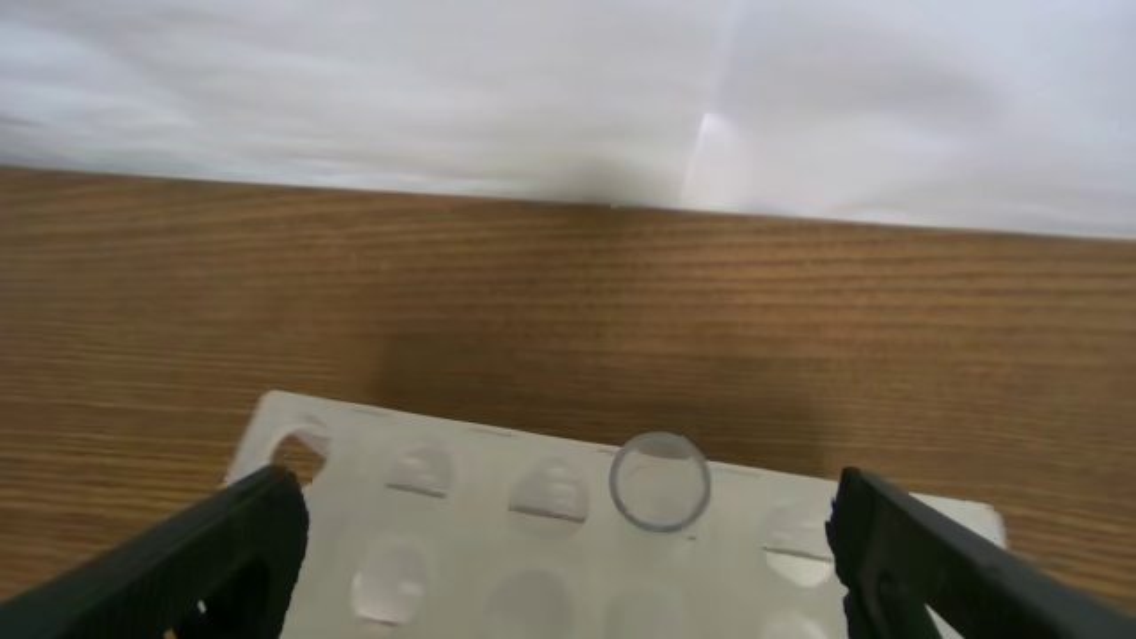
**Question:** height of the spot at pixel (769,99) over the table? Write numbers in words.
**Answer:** seven centimetres

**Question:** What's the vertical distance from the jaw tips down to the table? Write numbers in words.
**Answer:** thirteen centimetres

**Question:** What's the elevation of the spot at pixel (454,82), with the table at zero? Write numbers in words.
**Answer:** seven centimetres

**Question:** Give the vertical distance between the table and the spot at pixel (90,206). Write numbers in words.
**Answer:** zero centimetres

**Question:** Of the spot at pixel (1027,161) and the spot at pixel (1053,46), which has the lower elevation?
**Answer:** the spot at pixel (1027,161)

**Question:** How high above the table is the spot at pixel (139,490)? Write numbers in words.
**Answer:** zero centimetres

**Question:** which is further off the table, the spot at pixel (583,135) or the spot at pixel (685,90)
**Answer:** the spot at pixel (685,90)

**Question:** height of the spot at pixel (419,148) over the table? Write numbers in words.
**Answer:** three centimetres

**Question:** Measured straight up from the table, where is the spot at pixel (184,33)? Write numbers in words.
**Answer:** nine centimetres

